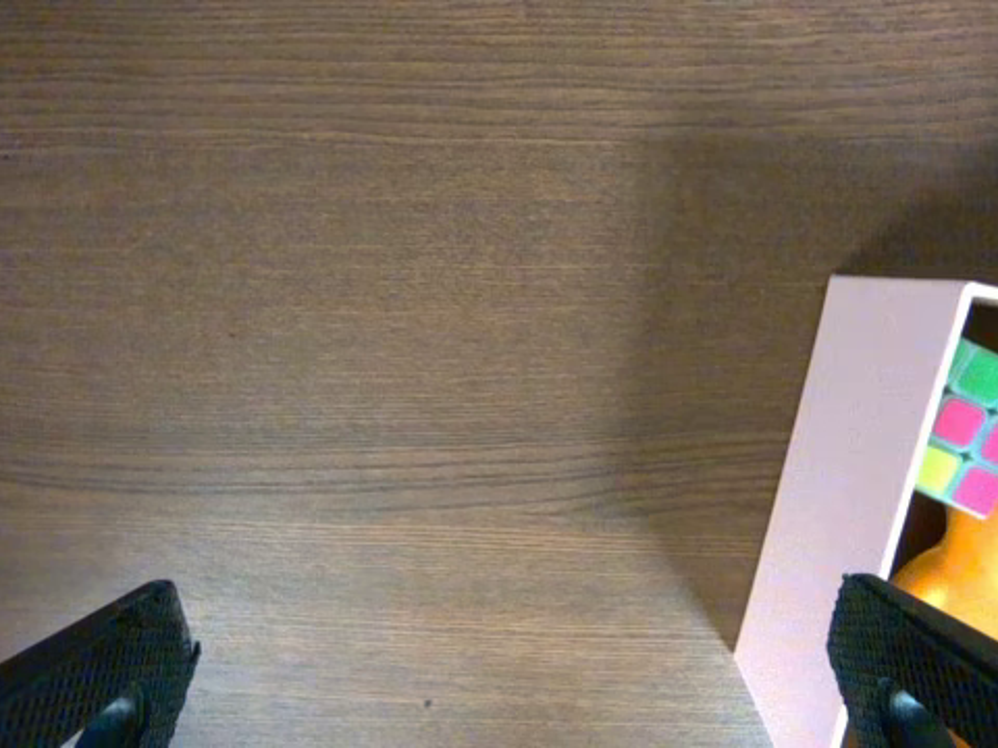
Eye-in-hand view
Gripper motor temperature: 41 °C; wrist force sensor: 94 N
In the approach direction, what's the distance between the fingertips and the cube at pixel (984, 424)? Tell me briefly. Around 0.141 meters forward.
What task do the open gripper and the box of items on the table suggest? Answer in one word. Sorting
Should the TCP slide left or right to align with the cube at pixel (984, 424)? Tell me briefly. Confirmed: right.
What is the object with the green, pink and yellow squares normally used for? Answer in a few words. Solving as a puzzle
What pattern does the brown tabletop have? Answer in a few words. Horizontal wood grain
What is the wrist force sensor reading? The wrist force sensor reads 94 N.
